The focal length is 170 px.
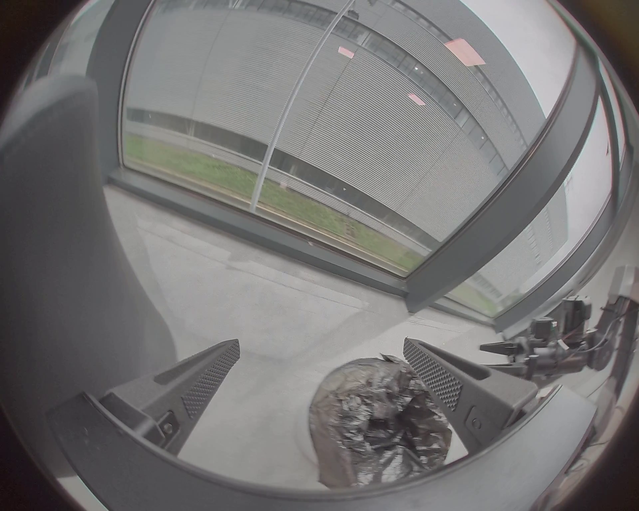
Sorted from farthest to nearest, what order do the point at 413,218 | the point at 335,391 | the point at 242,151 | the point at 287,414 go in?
the point at 413,218 → the point at 242,151 → the point at 287,414 → the point at 335,391

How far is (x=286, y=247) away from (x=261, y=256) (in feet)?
0.293

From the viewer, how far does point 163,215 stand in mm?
449

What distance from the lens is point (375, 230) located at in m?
0.617

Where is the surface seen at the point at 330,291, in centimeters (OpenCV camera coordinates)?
(3.9, 12.3, 60.0)

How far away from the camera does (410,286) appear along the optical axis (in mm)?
754

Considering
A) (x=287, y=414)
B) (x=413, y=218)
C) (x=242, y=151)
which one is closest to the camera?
(x=287, y=414)

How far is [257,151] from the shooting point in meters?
0.433

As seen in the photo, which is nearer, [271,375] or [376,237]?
[271,375]

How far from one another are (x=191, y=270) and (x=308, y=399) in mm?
450

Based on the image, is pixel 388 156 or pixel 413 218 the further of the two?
pixel 413 218

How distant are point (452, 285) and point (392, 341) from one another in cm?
32.6

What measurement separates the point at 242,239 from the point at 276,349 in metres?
0.368

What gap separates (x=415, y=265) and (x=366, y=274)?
0.253m

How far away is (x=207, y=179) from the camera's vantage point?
0.486m

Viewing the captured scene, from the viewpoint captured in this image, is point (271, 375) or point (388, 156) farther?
point (388, 156)

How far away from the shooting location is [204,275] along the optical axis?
0.416 metres

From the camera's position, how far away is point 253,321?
0.410 metres

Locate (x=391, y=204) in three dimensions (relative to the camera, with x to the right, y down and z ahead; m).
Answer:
(0.239, -0.174, 0.540)

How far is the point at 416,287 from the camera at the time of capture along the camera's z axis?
0.718m

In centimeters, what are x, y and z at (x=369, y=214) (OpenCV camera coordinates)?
(17.2, -14.5, 57.2)

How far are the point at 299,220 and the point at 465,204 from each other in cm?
62.3

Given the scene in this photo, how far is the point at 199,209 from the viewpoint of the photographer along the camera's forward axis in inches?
19.36
